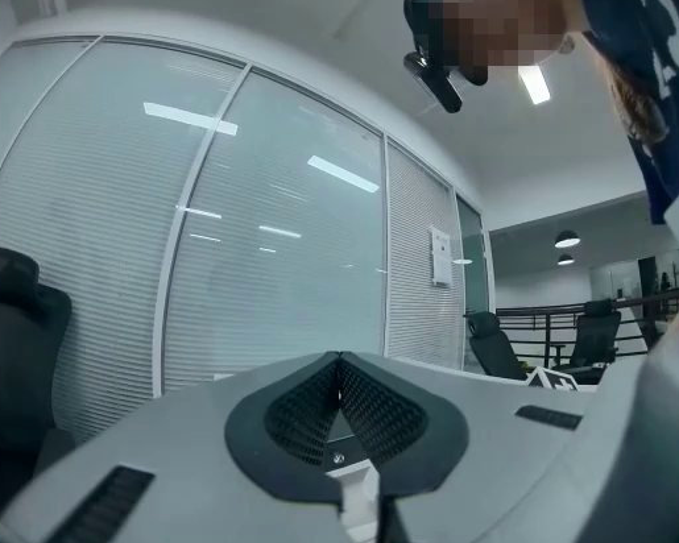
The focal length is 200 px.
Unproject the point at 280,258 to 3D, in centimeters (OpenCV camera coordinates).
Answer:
(-26.2, -5.4, 85.5)

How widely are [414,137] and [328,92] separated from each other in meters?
0.975

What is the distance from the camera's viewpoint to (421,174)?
158.0 cm

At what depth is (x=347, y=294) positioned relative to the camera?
102.6 cm

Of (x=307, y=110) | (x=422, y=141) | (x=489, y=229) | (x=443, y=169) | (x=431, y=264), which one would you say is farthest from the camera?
(x=489, y=229)

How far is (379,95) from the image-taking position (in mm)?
1432

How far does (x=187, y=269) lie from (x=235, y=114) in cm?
79.7

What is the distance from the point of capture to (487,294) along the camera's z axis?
220.3 cm

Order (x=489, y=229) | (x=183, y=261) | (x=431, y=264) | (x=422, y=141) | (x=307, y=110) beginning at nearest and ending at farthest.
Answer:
(x=183, y=261)
(x=307, y=110)
(x=431, y=264)
(x=422, y=141)
(x=489, y=229)

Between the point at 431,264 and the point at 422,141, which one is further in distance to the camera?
the point at 422,141

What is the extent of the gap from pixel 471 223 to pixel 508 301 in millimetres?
1240

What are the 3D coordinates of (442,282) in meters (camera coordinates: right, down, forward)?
(0.838, 0.098, 1.523)

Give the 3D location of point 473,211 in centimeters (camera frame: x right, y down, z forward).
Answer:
(177.6, -77.2, 226.3)

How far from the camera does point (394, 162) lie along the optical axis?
1.380 meters

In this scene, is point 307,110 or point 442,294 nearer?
point 307,110

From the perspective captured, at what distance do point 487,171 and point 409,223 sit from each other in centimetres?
241.0

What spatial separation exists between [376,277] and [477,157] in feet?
10.328

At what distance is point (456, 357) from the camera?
160.6cm

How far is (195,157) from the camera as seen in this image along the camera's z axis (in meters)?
0.662

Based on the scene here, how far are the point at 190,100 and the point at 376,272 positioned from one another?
1.354 meters

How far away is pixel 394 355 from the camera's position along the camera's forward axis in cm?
115.9

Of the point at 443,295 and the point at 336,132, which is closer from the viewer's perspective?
the point at 336,132

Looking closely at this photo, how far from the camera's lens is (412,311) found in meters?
1.290
